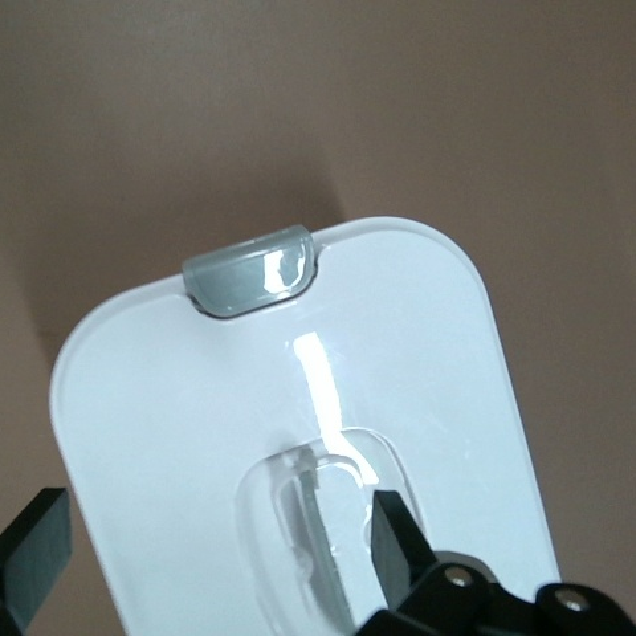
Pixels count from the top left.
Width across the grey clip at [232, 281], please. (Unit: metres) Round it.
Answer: Something like 0.03 metres.
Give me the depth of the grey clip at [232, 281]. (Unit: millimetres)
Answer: It's 248 millimetres away.
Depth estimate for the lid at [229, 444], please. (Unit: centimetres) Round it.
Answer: It's about 26 centimetres away.
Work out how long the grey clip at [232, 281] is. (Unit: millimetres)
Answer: Around 64 millimetres, longest side.
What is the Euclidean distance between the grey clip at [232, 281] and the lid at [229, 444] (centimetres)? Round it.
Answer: I'd say 8 centimetres.
